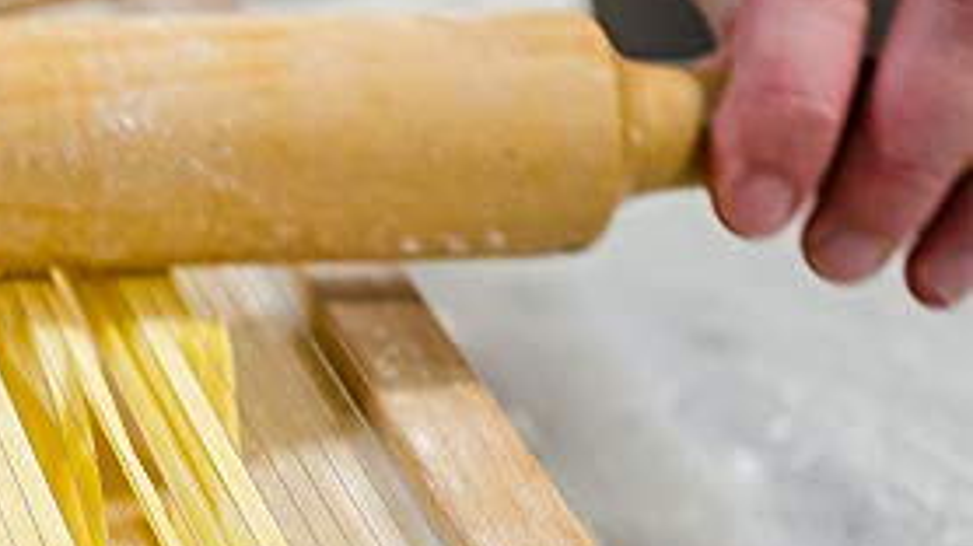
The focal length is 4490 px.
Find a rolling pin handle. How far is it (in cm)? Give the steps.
Pixel: (666, 124)
Edges: (659, 187), (670, 64)
Size in pixels = sqrt((670 - 659)^2 + (187 - 64)^2) = 123 px
Physical size: about 2.5 cm
Depth = focal length * physical size / size in pixels = 4490 * 2.5 / 123 = 91.3 cm
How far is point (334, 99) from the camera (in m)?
0.878
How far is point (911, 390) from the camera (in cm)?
100.4
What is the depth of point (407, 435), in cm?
83.7
